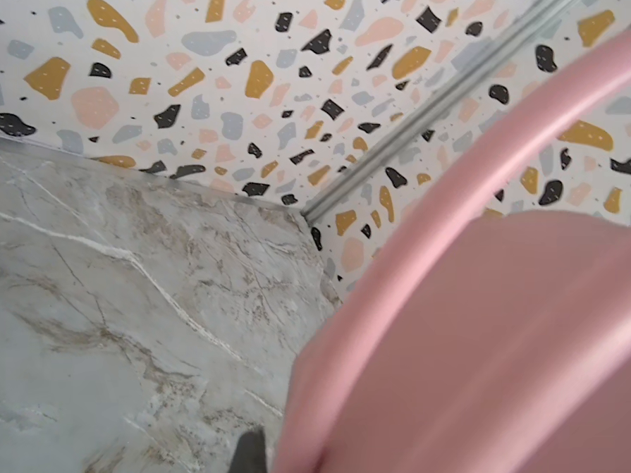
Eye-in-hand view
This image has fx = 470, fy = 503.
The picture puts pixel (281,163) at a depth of eight hundred three millimetres.
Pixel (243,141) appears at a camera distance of seven hundred eleven millimetres.
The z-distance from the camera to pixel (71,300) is four hundred fifty-eight millimetres.
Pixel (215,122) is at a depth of six hundred fifty-one millimetres.
